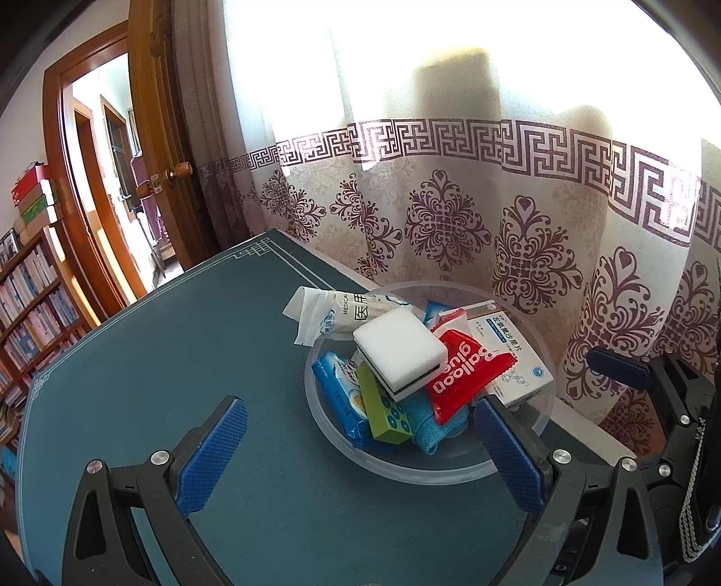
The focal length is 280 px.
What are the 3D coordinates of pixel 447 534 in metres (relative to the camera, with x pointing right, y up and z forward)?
(0.060, -0.154, 0.147)

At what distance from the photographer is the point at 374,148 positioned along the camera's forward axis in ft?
0.854

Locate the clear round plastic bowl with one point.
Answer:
(451, 471)

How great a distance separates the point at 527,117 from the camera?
0.152m

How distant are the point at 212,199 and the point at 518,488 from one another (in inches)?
44.57

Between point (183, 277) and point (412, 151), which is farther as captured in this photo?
point (183, 277)

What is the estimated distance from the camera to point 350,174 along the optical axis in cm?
44.4

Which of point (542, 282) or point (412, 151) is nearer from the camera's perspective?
point (542, 282)

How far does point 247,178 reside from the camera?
77.3 centimetres

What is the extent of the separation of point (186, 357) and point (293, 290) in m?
0.181

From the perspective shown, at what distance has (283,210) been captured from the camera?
27.88 inches

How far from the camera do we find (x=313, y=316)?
220mm

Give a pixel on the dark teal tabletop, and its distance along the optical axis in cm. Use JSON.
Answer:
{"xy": [180, 352], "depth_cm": 32.3}

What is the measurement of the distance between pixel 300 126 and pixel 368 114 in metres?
0.206

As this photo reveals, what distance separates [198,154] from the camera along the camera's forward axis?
0.760 meters

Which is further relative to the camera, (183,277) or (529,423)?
(183,277)

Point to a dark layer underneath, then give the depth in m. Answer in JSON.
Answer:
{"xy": [396, 392], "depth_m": 0.168}

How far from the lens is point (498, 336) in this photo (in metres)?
0.215

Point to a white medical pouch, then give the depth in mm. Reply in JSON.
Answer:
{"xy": [325, 311], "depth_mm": 226}

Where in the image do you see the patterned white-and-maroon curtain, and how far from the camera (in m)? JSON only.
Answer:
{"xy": [518, 235], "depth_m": 0.225}

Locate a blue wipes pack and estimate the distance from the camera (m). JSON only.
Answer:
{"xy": [338, 392], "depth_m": 0.199}

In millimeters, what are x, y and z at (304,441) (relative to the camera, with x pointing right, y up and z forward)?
(-50, -107, 220)

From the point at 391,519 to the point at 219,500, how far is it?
0.144 metres
